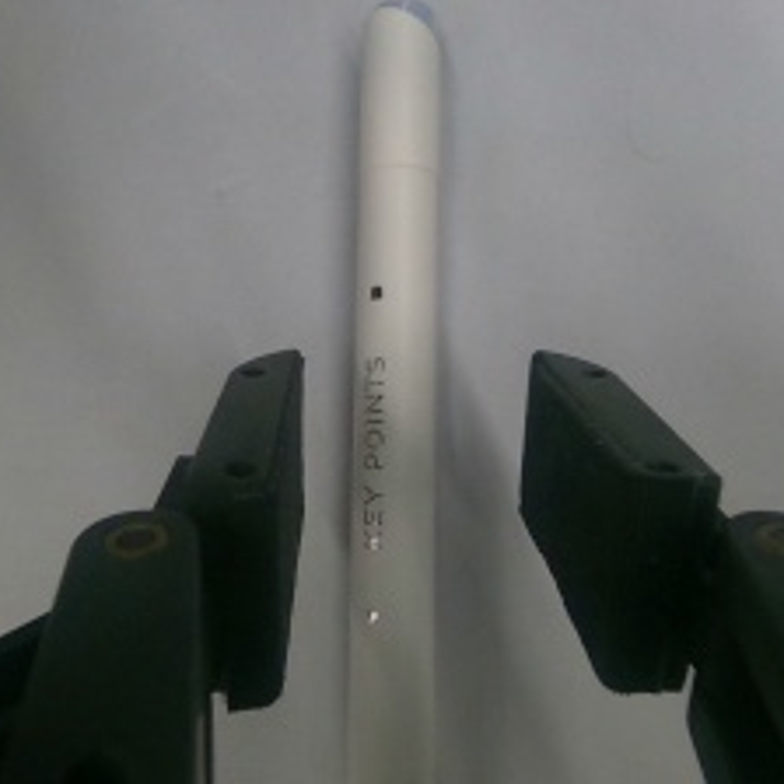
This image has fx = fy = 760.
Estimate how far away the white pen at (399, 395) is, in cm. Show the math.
Real size ≈ 1.3 cm
Endpoints: (356, 395), (436, 395)
Size in the image = 436 - 356 = 80 px
Distance from the camera = focal length · real size / size in the image = 760 · 1.3 / 80 = 12.3 cm
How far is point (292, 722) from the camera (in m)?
0.123
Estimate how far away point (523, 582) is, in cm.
12.2
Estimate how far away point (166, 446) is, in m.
0.130
